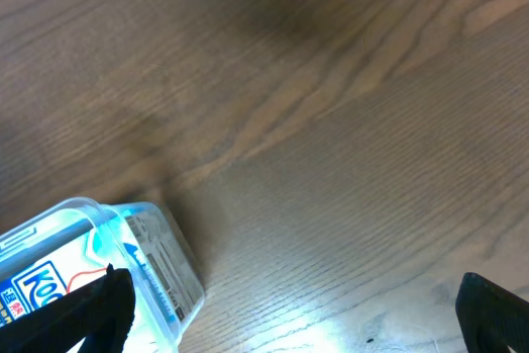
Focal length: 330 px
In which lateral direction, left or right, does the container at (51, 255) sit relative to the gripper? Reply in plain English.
That's left.

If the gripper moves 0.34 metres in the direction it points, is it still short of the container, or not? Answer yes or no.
No

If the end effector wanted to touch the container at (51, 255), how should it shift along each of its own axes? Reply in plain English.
Shift 0.210 metres to the left, 0.105 metres down and 0.153 metres forward.

